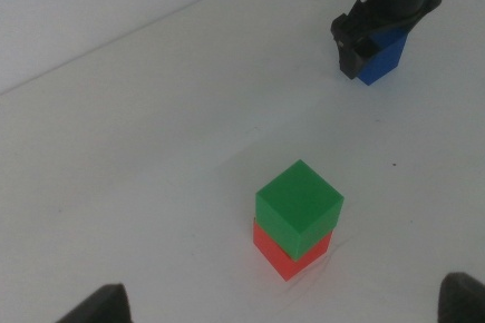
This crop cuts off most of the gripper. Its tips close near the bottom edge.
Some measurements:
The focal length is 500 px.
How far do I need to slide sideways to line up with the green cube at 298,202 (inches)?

Right: 0.6 in

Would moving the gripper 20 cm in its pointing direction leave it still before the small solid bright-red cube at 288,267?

Yes

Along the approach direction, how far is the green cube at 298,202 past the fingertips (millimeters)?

254 mm

